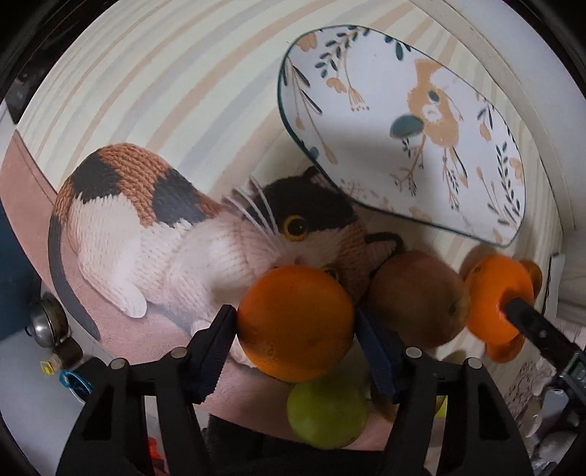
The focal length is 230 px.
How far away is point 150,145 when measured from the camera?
0.400 feet

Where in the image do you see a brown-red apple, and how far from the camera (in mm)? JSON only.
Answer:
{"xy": [418, 297], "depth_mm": 104}

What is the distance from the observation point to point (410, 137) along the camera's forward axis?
0.141m

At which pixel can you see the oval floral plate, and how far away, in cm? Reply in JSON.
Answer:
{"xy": [403, 121], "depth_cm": 13.9}

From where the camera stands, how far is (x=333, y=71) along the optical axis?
0.125m

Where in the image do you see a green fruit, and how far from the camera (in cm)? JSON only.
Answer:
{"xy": [325, 413], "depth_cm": 10.8}

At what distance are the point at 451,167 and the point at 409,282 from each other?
0.397 ft

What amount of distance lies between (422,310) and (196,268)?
0.447 feet

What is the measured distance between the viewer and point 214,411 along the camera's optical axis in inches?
5.71

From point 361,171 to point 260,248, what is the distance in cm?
8.1

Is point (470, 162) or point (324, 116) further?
point (470, 162)

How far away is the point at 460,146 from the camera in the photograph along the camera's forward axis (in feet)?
0.491

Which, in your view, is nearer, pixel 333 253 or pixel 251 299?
pixel 251 299

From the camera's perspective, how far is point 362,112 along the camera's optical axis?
0.134 meters

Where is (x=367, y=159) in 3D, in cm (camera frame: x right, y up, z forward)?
(4.9, 5.9, 13.6)

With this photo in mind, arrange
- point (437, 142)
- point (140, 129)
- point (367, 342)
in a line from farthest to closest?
point (437, 142) > point (140, 129) > point (367, 342)

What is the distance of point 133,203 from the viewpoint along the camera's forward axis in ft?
0.407

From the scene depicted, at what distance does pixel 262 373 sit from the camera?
0.147 meters

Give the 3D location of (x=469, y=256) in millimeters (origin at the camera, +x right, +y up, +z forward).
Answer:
(169, -8, 168)

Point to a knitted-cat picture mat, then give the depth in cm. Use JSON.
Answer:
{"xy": [146, 219], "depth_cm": 12.7}

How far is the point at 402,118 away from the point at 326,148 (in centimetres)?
7.9
